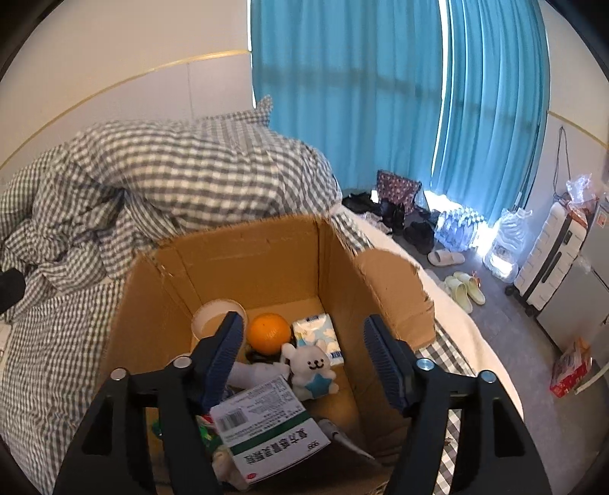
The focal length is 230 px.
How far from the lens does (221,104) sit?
999 millimetres

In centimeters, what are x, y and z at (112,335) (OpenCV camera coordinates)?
(-18.2, 7.5, 15.7)

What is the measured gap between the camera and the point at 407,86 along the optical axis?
130.3 centimetres

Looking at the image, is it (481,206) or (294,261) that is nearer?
(294,261)

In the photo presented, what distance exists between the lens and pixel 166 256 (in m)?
0.272

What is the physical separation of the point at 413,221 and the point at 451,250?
0.372 m

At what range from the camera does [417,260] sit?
132.8cm

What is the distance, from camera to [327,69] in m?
1.099

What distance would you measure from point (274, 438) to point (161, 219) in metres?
0.325

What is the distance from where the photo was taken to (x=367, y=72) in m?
1.185

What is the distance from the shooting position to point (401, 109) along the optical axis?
1.427 meters

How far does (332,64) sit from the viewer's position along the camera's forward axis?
1.087 m

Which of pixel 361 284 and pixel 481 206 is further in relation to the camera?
pixel 481 206

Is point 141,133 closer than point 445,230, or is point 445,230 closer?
point 141,133

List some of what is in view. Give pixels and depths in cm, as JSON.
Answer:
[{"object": "carton", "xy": [267, 423], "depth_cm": 15.1}, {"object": "box", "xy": [244, 247], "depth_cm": 29.4}]

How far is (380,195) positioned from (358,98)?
2.565ft

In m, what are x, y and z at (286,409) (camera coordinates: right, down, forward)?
(-0.015, 0.123, 0.160)

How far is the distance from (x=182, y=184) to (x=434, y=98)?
6.772 feet
